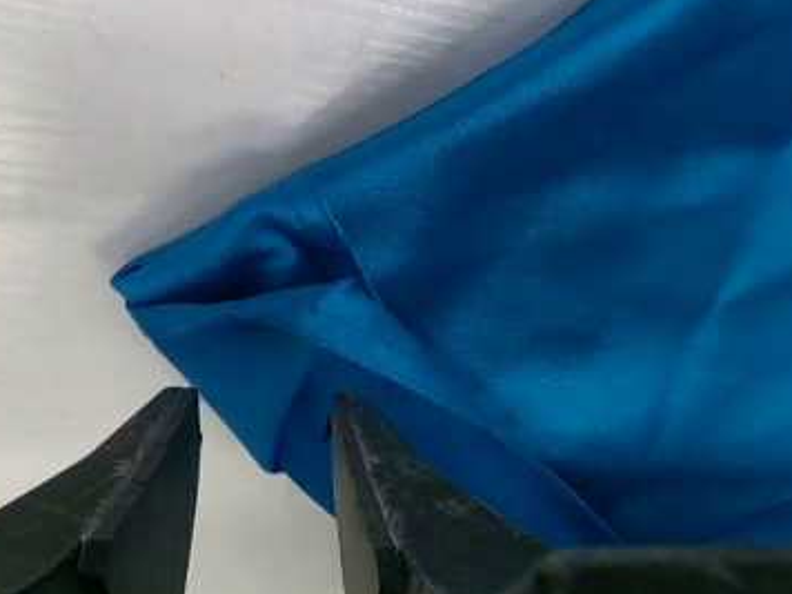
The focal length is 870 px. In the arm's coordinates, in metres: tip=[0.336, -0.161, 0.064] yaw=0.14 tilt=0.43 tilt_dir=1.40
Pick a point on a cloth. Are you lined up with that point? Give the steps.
Cloth: at (664, 283)
Where the gripper would land: (243, 299)
Offset right in the picture ~ 0.100 m
Offset up in the picture ~ -0.007 m
Picture right, in the arm's axes = (cos(yaw), sin(yaw)) = (cos(0.14), sin(0.14)) = (0.990, 0.140)
Picture up, in the arm's axes = (-sin(yaw), cos(yaw)) = (-0.140, 0.990)
Move = offset right * picture right + offset up * picture up = 0.100 * (0.990, 0.140) + (-0.007) * (-0.140, 0.990) = (0.100, 0.007) m
Goal = tip + move = (0.336, -0.161) + (0.100, 0.007) = (0.436, -0.154) m
Distance to move = sqrt(0.100**2 + 0.007**2) = 0.100 m
Lined up (within 0.02 m)? 0.100 >= 0.02, so no
